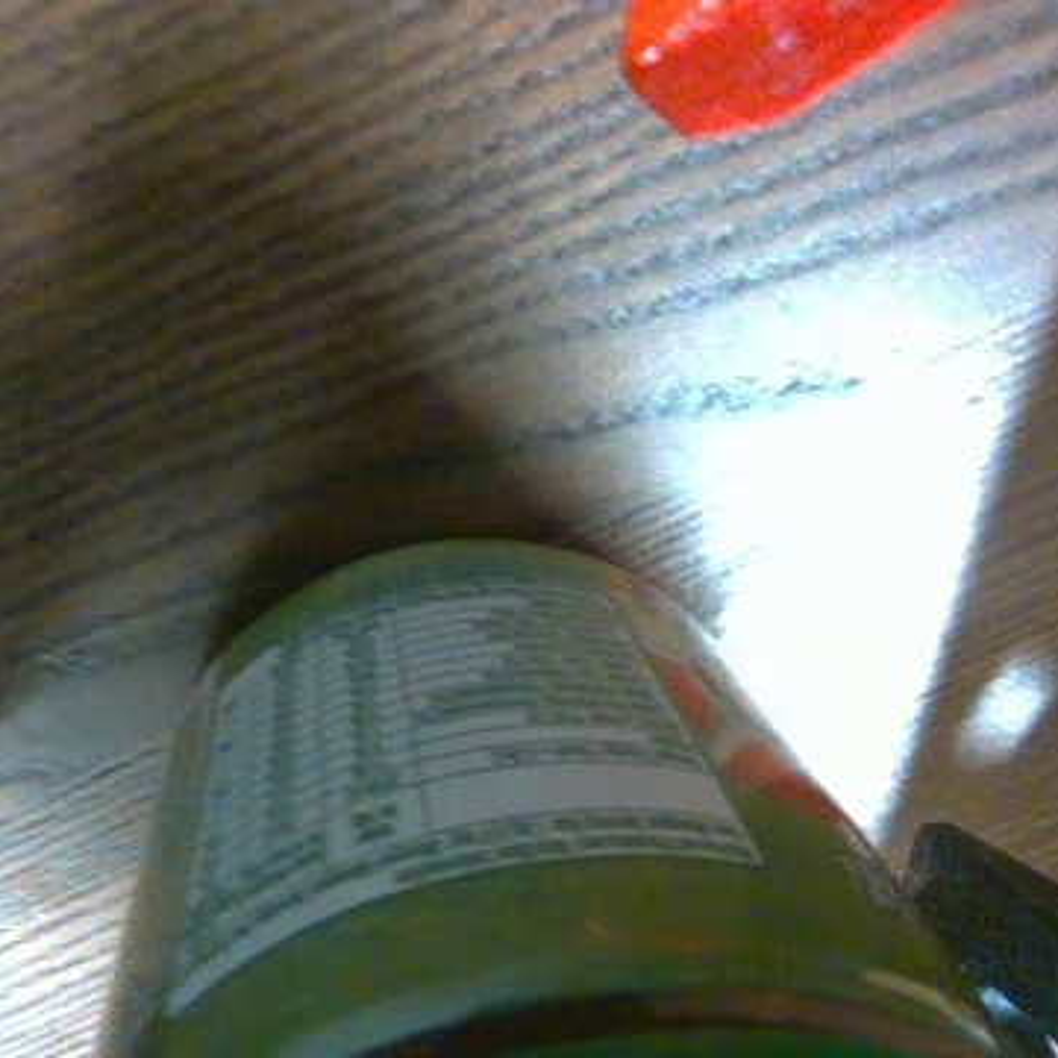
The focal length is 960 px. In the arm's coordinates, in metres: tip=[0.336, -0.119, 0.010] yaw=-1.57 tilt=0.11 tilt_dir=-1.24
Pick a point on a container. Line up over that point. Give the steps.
Container: pixel (509, 853)
Where the gripper would land: (394, 756)
Offset right in the picture ~ 0.004 m
Offset up in the picture ~ 0.029 m (measured in the arm's xy plane; from this camera angle, the point appears below the landing spot)
Picture right, in the arm's axes = (cos(yaw), sin(yaw)) = (cos(-1.57), sin(-1.57)) = (0.001, -1.000)
Picture up, in the arm's axes = (-sin(yaw), cos(yaw)) = (1.000, 0.001)
Move = offset right * picture right + offset up * picture up = 0.004 * (0.001, -1.000) + 0.029 * (1.000, 0.001) = (0.029, -0.004) m
Target = tip + move = (0.336, -0.119) + (0.029, -0.004) = (0.365, -0.123) m
Distance to move = sqrt(0.029**2 + (-0.004)**2) = 0.029 m
Lined up to begin with (within 0.02 m)? 0.029 >= 0.02, so no
